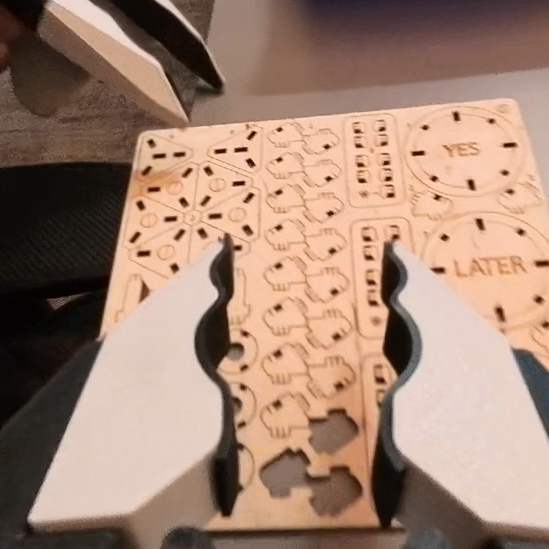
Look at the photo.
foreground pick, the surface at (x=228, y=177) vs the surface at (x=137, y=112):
surface at (x=228, y=177)
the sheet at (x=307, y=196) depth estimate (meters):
0.217
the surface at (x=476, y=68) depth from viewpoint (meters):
0.240
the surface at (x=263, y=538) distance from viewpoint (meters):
0.155
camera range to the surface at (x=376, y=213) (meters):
0.207
